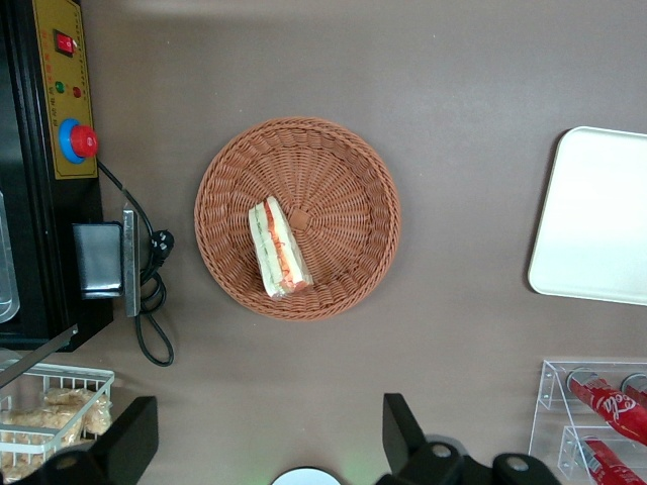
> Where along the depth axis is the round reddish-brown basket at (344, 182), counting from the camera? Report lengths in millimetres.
583 millimetres
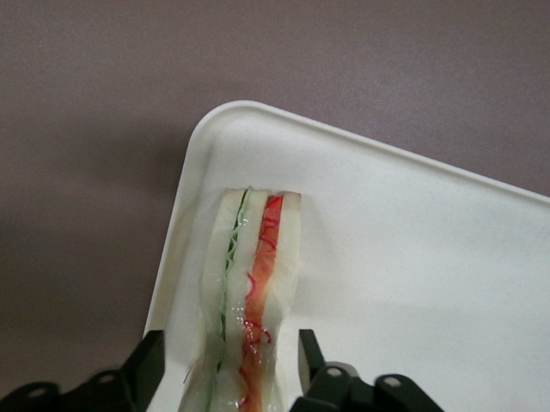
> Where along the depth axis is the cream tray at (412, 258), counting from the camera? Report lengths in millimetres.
220 millimetres
